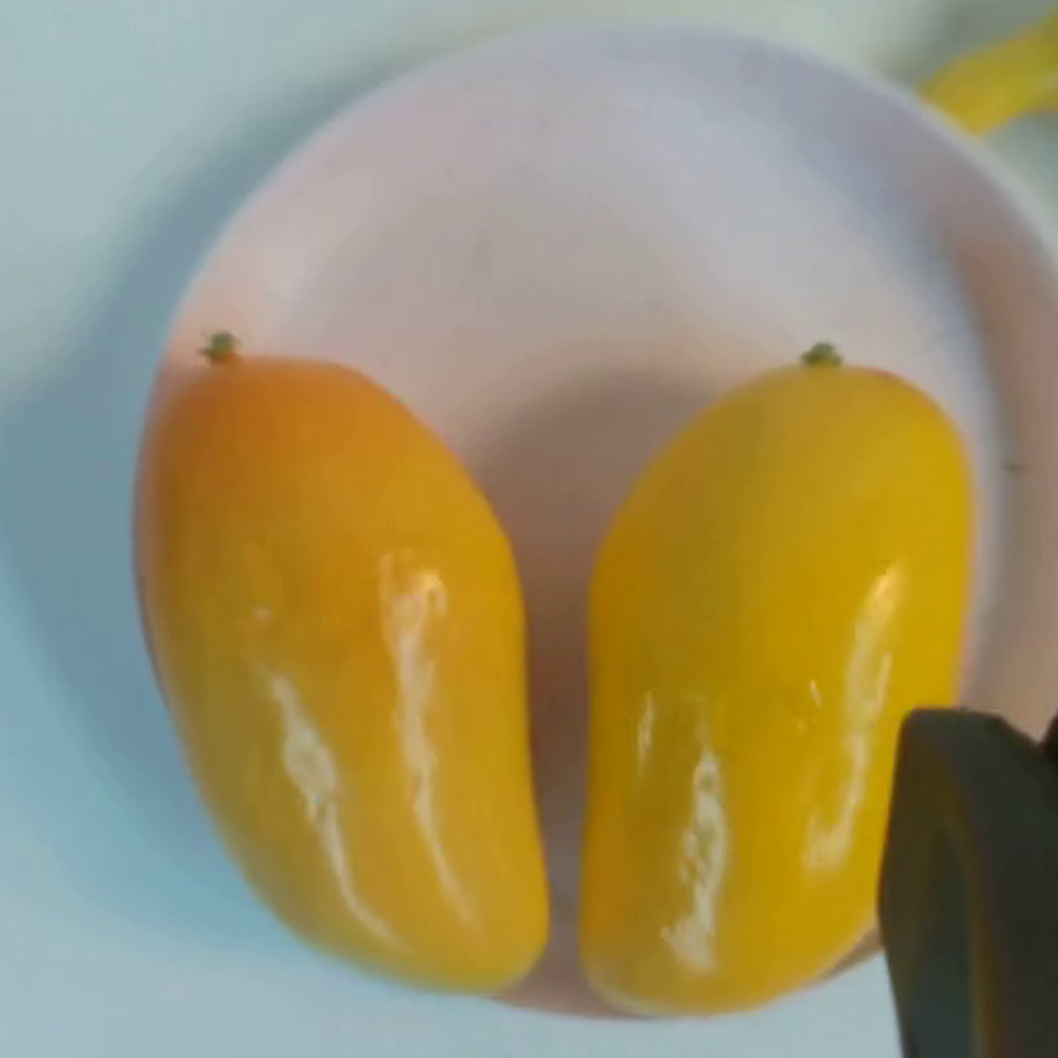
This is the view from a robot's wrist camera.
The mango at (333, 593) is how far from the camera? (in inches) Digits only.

9.4

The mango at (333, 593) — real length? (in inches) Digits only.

4.3

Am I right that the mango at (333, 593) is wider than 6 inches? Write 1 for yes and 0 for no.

0

